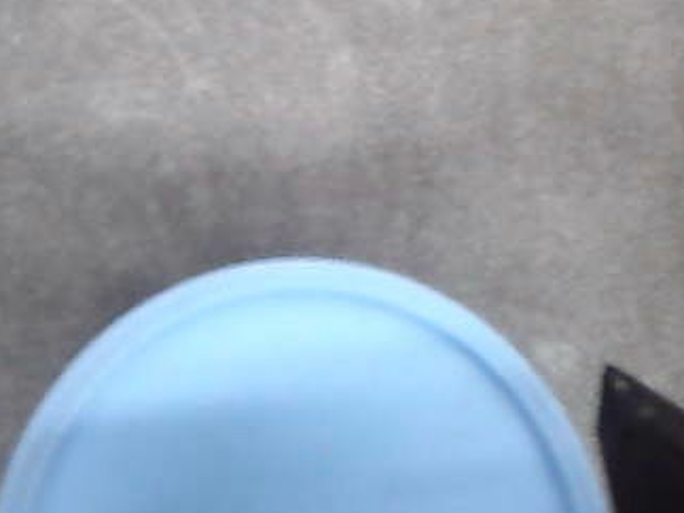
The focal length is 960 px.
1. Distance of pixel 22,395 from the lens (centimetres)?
19.2
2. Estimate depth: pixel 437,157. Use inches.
8.5
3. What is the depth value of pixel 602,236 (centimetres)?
21.8
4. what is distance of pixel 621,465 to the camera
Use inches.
4.7
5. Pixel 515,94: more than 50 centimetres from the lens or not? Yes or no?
No.
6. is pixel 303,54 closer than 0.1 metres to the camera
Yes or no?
No.
